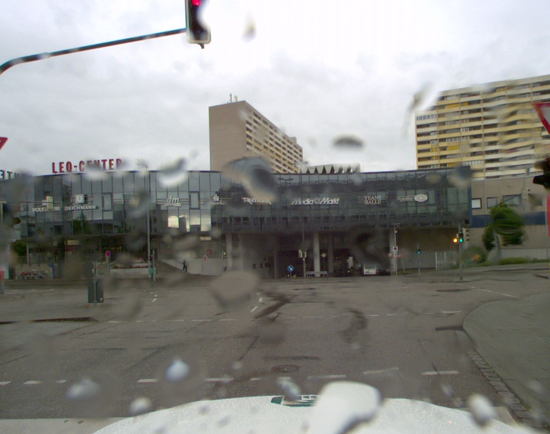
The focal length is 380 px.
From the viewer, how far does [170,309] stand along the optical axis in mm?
12112

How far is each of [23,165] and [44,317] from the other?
155 inches

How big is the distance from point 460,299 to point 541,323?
15.0ft

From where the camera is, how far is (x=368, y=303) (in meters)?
11.5

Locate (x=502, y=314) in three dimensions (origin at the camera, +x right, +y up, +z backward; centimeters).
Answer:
(531, -223, -845)

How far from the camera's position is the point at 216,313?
10.6 meters

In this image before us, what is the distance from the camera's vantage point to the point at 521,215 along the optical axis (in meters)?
48.6

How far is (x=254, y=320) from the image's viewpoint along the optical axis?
29.3ft

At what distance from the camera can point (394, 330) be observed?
279 inches

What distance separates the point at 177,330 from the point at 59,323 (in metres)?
3.51

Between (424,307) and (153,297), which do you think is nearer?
(424,307)

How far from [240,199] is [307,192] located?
8289 mm

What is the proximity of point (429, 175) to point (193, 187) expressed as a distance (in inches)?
1113

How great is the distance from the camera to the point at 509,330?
6.56m

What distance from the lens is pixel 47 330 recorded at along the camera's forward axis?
27.5 ft

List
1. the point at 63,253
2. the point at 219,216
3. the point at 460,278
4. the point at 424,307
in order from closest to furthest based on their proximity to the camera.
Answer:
the point at 424,307
the point at 460,278
the point at 219,216
the point at 63,253

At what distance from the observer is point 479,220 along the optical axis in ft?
165

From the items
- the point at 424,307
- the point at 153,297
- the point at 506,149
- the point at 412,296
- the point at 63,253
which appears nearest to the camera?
the point at 506,149

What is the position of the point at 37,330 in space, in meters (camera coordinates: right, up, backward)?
(-5.20, -2.48, -8.53)

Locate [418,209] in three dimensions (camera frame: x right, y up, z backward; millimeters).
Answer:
(17757, 826, -46247)

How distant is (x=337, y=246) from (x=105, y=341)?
52050 millimetres

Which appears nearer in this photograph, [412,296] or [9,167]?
[9,167]

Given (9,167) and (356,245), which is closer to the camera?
(9,167)
